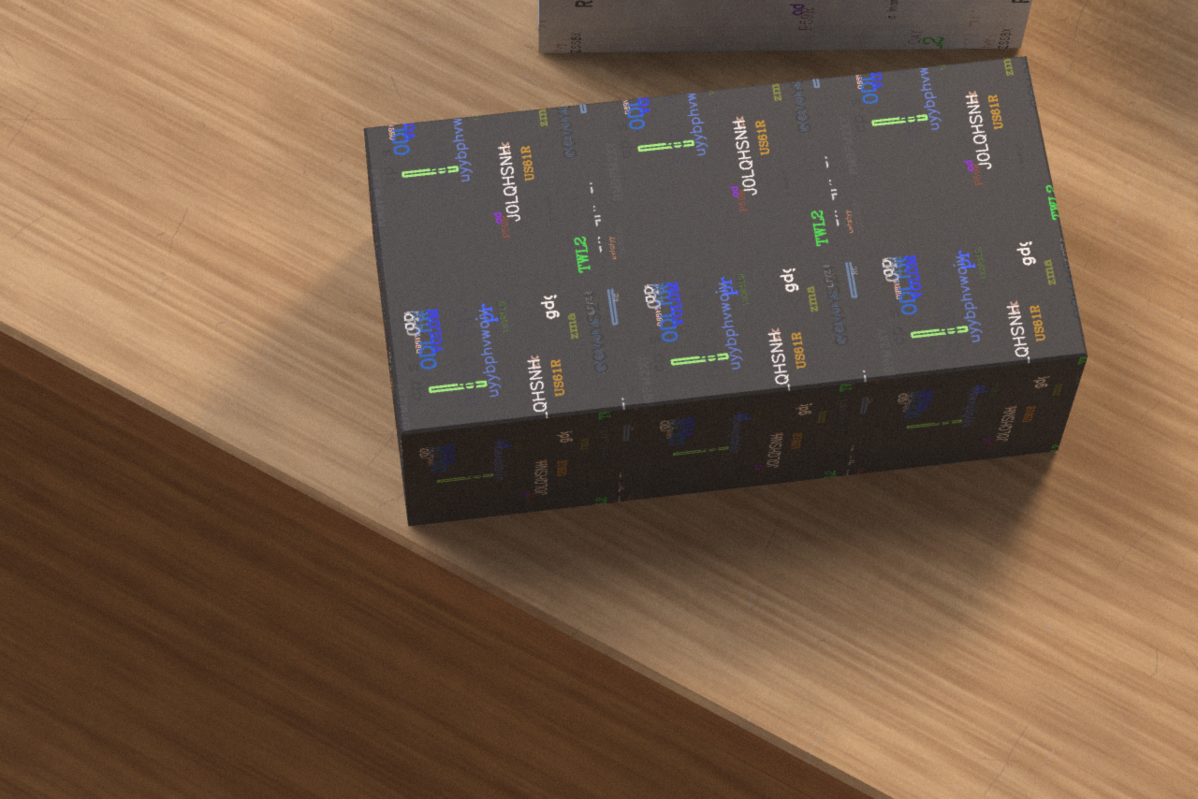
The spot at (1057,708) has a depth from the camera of 102.1 centimetres.
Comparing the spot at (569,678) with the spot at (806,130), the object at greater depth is the spot at (569,678).
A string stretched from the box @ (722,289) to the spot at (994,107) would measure 9.3 centimetres.
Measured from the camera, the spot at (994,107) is 102.4 centimetres away.
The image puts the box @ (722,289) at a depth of 100.0 centimetres.
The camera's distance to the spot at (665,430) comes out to 100.2 centimetres.
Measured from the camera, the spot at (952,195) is 101.3 centimetres away.
